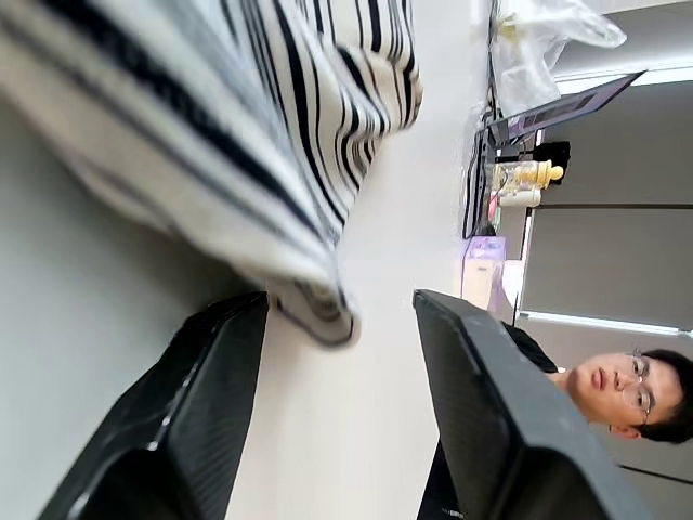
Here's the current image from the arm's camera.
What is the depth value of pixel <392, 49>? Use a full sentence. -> From the viewpoint of this photo, pixel <392, 49> is 12.4 cm away.
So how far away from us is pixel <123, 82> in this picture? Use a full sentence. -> Seen from the camera, pixel <123, 82> lies at a depth of 5.1 cm.
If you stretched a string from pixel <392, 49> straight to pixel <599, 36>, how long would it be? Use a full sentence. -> The 3D distance between pixel <392, 49> and pixel <599, 36> comes to 68.2 cm.
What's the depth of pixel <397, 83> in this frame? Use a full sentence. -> Pixel <397, 83> sits 13.3 cm from the camera.
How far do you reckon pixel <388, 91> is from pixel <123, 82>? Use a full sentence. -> Pixel <123, 82> lies at a distance from pixel <388, 91> of about 10.3 cm.
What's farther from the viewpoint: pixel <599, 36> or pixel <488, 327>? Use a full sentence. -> Of pixel <599, 36> and pixel <488, 327>, the more distant from the viewpoint is pixel <599, 36>.
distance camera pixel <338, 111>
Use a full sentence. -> The camera's distance to pixel <338, 111> comes out to 10.3 cm.
